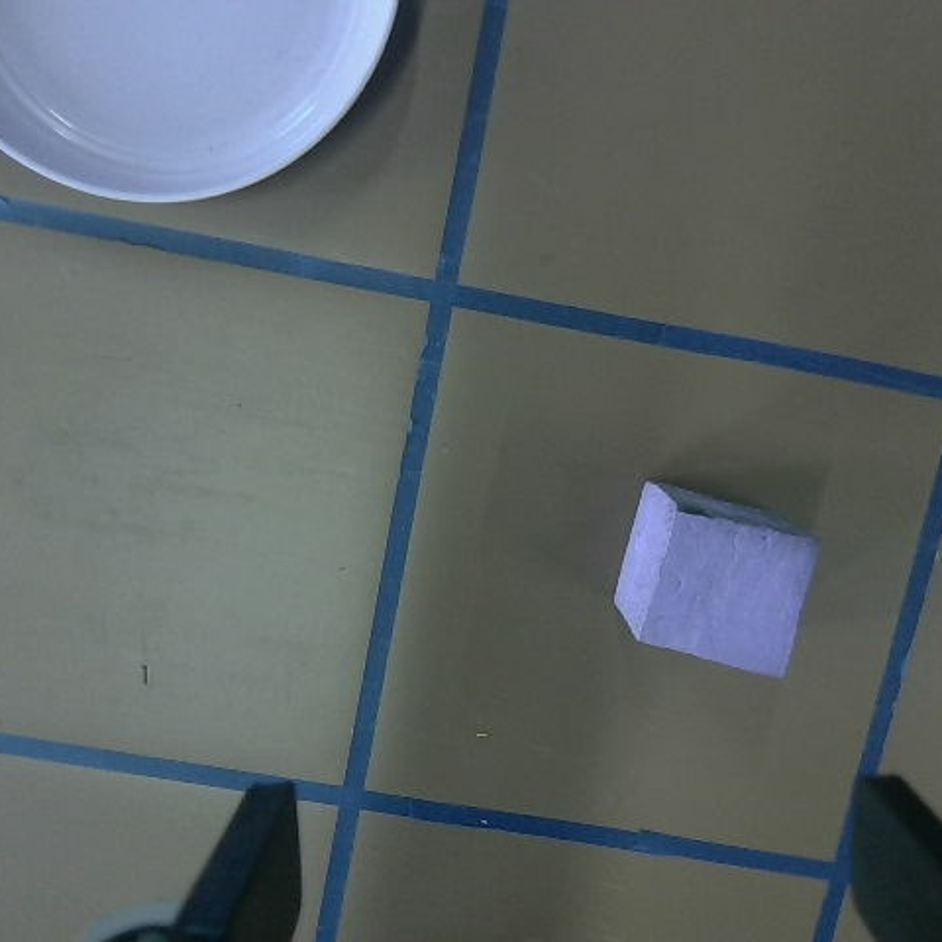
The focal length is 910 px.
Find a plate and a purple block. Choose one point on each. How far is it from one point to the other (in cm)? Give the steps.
Plate: at (128, 99), depth: about 37.4 cm
Purple block: at (717, 574), depth: about 35.5 cm
Gap across the image: about 30.7 cm
Depth gap = 37.4 - 35.5 = 1.9 cm
Total distance = sqrt(gap across the image^2 + depth gap^2) = sqrt(30.7^2 + 1.9^2) = 30.8 cm
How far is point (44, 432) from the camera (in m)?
0.396
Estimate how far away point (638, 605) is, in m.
0.372
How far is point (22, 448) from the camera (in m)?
0.397
